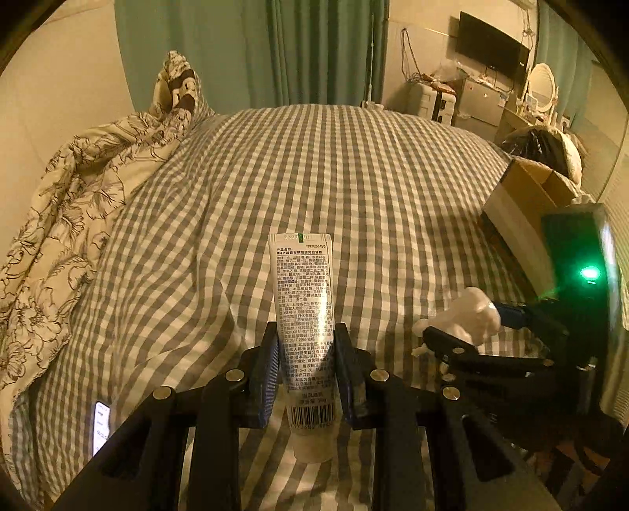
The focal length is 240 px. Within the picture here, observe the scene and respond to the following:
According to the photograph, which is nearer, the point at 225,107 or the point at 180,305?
the point at 180,305

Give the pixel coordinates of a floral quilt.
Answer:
[67,204]

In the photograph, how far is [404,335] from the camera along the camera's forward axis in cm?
21.0

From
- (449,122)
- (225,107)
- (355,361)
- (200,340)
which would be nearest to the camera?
(355,361)

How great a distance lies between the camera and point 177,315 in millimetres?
179

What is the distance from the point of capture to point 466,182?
1.044ft

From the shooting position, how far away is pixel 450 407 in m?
0.06

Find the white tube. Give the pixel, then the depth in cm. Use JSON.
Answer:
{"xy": [305, 314], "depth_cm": 10.9}

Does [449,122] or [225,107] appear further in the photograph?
[449,122]

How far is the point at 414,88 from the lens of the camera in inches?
51.11

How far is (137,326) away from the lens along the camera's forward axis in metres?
0.16

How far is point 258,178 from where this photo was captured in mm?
313

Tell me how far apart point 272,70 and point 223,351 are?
7.173 ft

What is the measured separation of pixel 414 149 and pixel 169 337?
451 mm

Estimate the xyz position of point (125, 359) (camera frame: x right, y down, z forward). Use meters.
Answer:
(-0.138, 0.069, 0.139)

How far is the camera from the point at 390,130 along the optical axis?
0.40 metres

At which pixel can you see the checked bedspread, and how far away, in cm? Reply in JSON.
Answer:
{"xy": [315, 177], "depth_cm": 31.9}

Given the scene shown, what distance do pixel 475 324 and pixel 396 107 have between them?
2.15m

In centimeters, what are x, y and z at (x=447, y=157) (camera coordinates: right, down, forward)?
(26.3, -20.7, 35.4)

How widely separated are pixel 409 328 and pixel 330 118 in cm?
43.3
